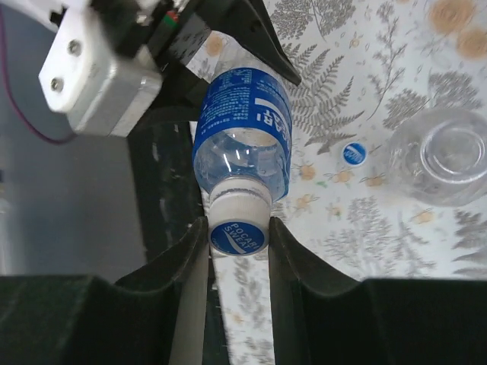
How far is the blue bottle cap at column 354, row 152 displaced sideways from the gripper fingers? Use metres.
right by 0.124 metres
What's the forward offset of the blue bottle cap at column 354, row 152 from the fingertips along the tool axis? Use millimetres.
162 millimetres
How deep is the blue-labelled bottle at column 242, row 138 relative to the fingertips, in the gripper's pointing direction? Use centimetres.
3.4 centimetres
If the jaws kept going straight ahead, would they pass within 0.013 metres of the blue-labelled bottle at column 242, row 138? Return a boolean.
false
